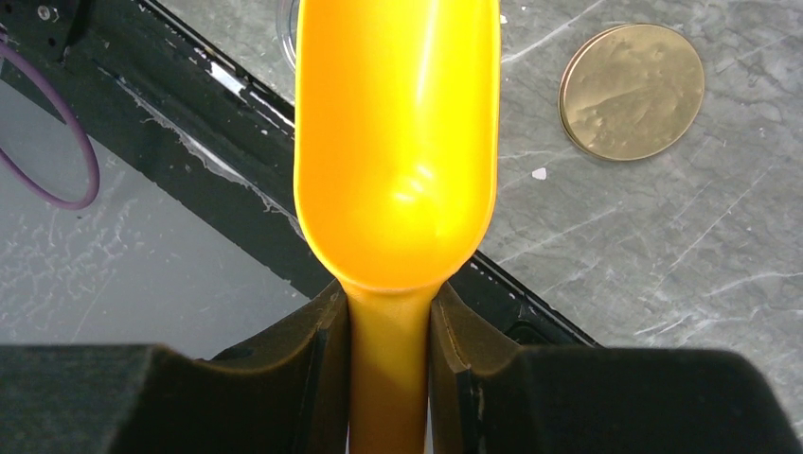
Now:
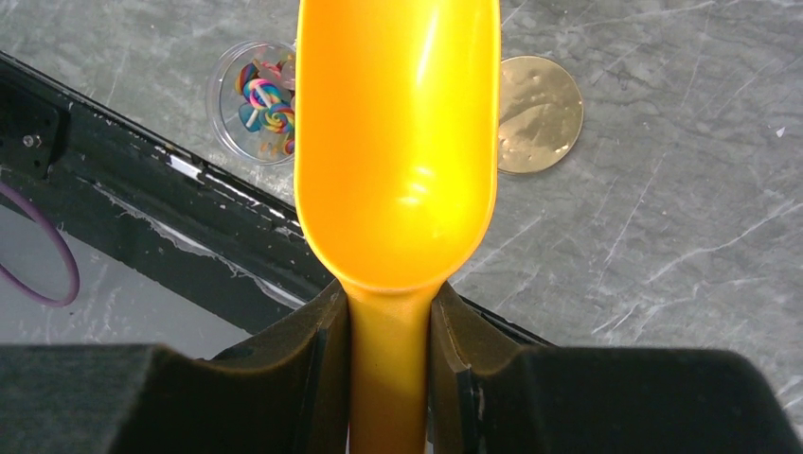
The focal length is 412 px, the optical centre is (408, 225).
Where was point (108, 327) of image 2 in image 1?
[119, 239]
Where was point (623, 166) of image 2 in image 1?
[721, 172]
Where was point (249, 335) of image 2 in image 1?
[273, 274]
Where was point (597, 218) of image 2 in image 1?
[675, 221]
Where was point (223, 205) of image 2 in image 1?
[264, 131]
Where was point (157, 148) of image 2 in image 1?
[197, 51]
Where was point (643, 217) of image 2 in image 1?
[725, 228]
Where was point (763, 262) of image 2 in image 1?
out of view
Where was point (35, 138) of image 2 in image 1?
[52, 11]
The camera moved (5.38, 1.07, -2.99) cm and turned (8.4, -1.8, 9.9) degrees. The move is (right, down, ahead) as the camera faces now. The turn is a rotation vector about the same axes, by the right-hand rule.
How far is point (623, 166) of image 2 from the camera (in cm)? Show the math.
Same point in image 1: (721, 172)
Lens distortion: small
Without the rotation = (721, 172) rotated by (-8.4, 1.8, -9.9) degrees = (727, 177)
Disparity in x = 727 − 623 = 104 px
Pixels from centre = 727 − 408 = 319 px
Depth = (focal length × move right − pixels from centre × move ahead) / disparity = (412 × 5.38 − 319 × (-2.99)) / 104 = (2216.56 − (-953.81)) / 104 = 3170.37 / 104 = 30.5 cm
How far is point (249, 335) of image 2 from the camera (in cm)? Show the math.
Same point in image 1: (273, 274)
Lens distortion: small
Without the rotation = (273, 274) rotated by (-8.4, 1.8, -9.9) degrees = (299, 358)
Disparity in x = 299 − 249 = 50 px
Pixels from centre = 299 − 408 = -109 px
Depth = (focal length × move right − pixels from centre × move ahead) / disparity = (412 × 5.38 − (-109) × (-2.99)) / 50 = (2216.56 − 325.91) / 50 = 1890.65 / 50 = 37.8 cm
